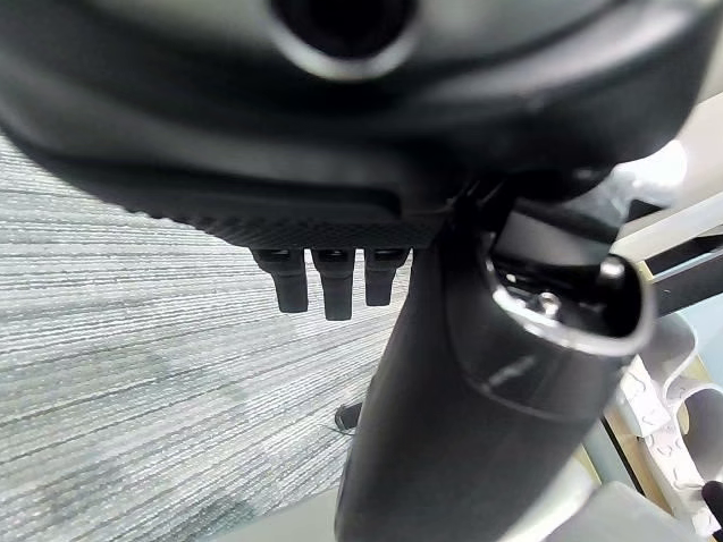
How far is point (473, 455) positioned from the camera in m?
0.06

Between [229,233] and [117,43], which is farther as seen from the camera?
[229,233]

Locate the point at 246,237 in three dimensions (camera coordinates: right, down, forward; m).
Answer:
(-0.028, -0.008, 0.085)

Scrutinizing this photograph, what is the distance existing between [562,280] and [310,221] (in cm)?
5.0

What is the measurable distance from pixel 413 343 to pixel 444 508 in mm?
43

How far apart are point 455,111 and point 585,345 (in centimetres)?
3.8

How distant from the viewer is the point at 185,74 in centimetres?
4.1

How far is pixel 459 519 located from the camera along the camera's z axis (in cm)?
7.7

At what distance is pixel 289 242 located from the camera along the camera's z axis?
3.45 inches

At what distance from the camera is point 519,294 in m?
0.06

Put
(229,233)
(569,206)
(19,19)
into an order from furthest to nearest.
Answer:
(229,233) → (569,206) → (19,19)

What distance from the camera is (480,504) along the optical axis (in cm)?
7.1

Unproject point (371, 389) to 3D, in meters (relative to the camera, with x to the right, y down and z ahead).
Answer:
(0.003, 0.029, 0.083)

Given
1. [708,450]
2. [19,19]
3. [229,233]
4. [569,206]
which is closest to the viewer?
[19,19]

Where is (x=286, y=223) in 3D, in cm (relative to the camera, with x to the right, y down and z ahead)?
(-1.6, -1.0, 7.6)

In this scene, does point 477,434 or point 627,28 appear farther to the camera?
point 477,434

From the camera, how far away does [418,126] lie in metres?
0.05

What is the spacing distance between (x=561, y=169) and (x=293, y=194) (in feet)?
0.14

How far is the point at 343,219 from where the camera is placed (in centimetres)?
6.6

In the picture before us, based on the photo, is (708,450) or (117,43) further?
(708,450)

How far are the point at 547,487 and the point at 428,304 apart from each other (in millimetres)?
44

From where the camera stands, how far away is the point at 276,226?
0.259ft

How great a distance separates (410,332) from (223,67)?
0.05 meters
